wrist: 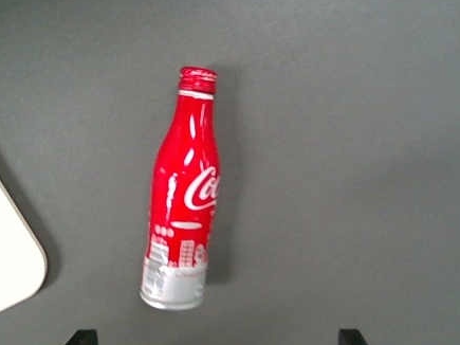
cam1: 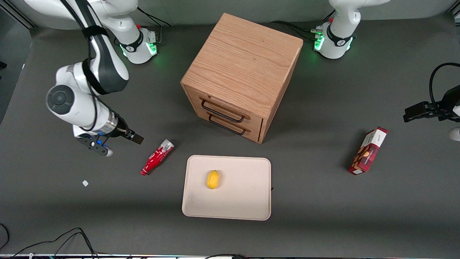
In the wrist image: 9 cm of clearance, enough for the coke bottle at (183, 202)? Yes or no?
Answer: yes
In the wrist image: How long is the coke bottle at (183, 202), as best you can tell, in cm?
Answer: 18.5 cm
